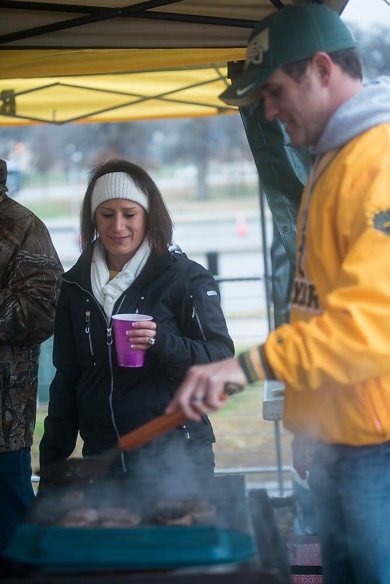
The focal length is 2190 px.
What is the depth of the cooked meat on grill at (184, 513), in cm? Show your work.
Edges: (154, 516), (215, 511)
True span ≈ 13.9 cm
Span in pixels = sqrt((215 - 154)^2 + (516 - 511)^2) = 61 px
Distance = focal length * true span / span in pixels = 2190 * 13.9 / 61 = 499.0 cm
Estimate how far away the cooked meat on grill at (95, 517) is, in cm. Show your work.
Edges: (61, 518), (141, 518)
True span ≈ 18.0 cm
Span in pixels = 141 - 61 = 80 px
Distance = focal length * true span / span in pixels = 2190 * 18.0 / 80 = 492.8 cm
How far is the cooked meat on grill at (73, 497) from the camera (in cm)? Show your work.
Edges: (60, 498), (83, 498)
True span ≈ 5.3 cm
Span in pixels = 83 - 60 = 23 px
Distance = focal length * true span / span in pixels = 2190 * 5.3 / 23 = 504.7 cm
